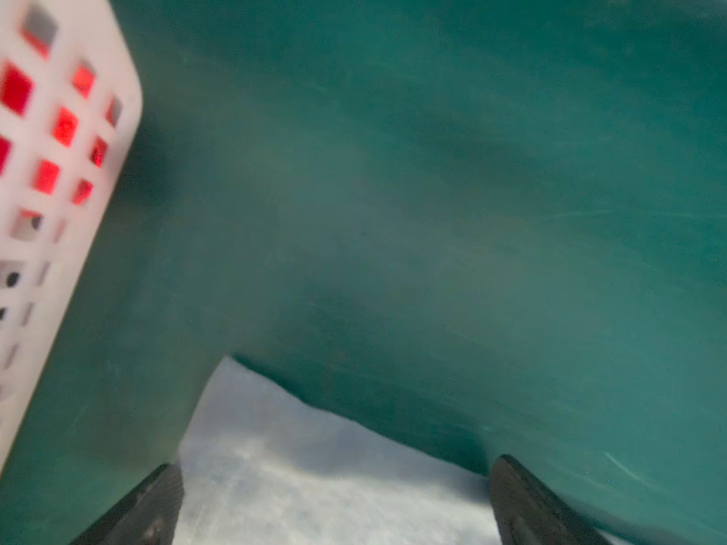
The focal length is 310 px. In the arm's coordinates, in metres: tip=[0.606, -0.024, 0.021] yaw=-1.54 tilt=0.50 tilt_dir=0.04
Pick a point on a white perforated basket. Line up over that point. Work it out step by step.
White perforated basket: at (23, 97)
Where the gripper would land: (330, 448)
Gap right in the picture ≈ -0.061 m
Gap up in the picture ≈ 0.085 m
Picture right, in the arm's axes = (cos(yaw), sin(yaw)) = (cos(-1.54), sin(-1.54)) = (0.031, -1.000)
Picture up, in the arm's axes = (-sin(yaw), cos(yaw)) = (1.000, 0.031)
Move = gap right × picture right + gap up × picture up = -0.061 × (0.031, -1.000) + 0.085 × (1.000, 0.031) = (0.083, 0.064) m
Target = tip + move = (0.606, -0.024) + (0.083, 0.064) = (0.689, 0.040) m
Length of the move = √(0.083² + 0.064²) = 0.105 m
Lined up before moving (within 0.02 m)? 0.105 ≥ 0.02, so no
